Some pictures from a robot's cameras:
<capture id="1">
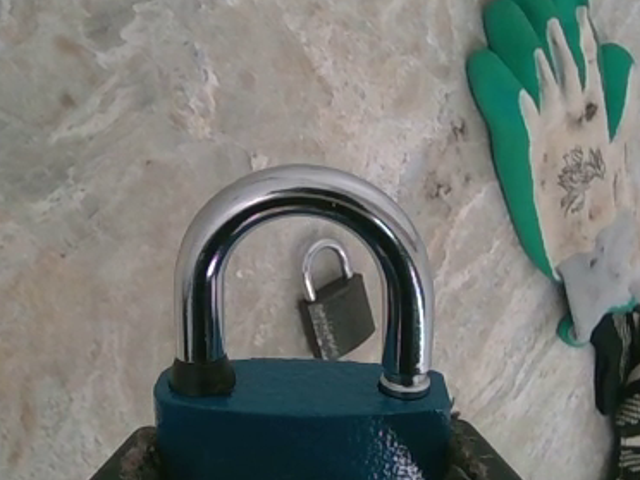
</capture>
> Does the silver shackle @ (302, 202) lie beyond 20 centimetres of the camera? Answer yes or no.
no
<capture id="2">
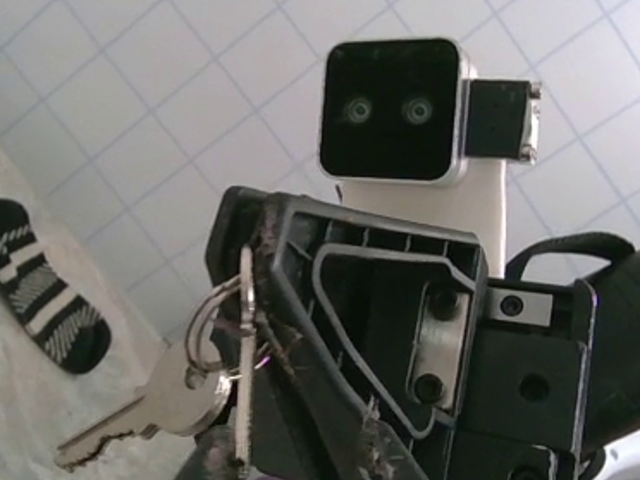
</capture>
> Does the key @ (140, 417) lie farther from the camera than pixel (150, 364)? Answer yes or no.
no
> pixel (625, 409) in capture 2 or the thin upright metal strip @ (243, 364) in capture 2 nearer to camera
the thin upright metal strip @ (243, 364) in capture 2
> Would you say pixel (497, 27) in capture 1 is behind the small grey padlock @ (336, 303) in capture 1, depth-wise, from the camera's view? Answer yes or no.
yes
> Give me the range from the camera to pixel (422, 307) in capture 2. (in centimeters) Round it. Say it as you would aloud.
sixteen centimetres
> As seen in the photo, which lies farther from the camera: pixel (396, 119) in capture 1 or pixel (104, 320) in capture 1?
pixel (396, 119) in capture 1
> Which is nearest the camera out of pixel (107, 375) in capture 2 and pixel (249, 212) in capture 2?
pixel (249, 212) in capture 2
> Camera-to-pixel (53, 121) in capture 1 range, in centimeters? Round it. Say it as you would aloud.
twenty-one centimetres
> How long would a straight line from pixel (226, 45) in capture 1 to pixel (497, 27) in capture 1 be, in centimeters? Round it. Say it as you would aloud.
fifteen centimetres
